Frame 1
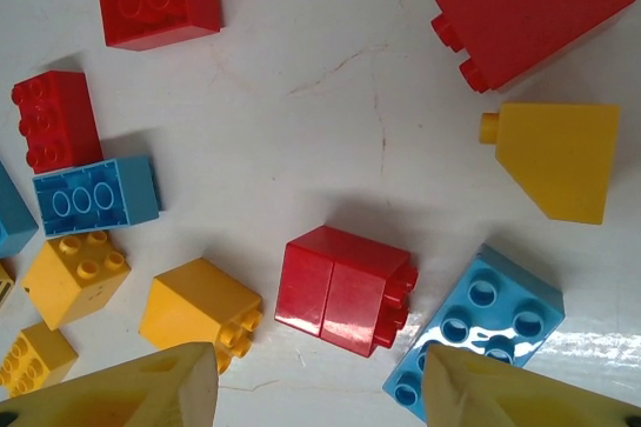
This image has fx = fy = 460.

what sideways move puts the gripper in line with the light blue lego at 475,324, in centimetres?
About 5.1 cm to the right, I think.
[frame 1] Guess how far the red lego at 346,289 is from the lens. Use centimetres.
The depth is 15.7 cm.
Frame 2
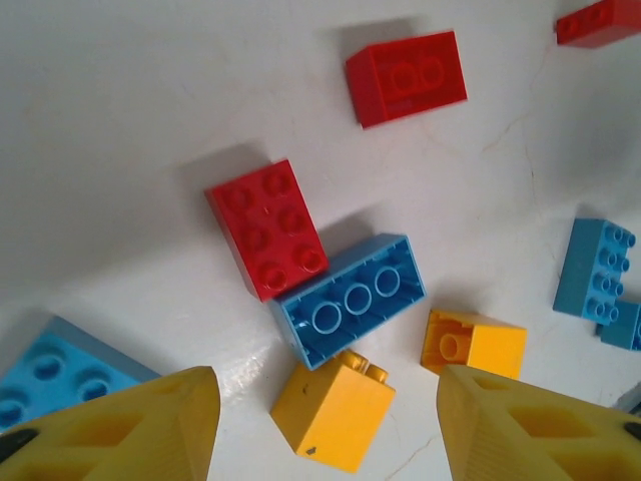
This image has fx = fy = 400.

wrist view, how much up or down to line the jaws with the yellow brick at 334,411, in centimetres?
Just 5.6 cm down.
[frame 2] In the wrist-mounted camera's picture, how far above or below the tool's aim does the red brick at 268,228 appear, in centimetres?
Approximately 1.1 cm up.
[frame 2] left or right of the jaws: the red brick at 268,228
Pretty sure it's left.
